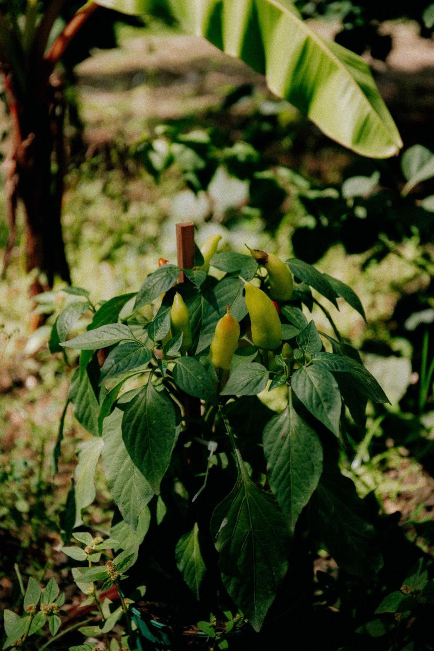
Estimate the real-world distance between the wooden stake near 185,247 and the broad heart-shaped leaf near 250,547. Give it in cm. -> 35.2
I want to know how far the green chili pepper near 262,318 is from the camera. Give it in cm. -> 94.2
I need to know if the wooden stake is closer than 40 cm to the camera. True or false? -> False.
If I'm looking through this camera, how far away is the broad heart-shaped leaf near 250,547 in cm? -> 93.6
Distance of the point at 241,519 from the lens in cm? -> 94.1
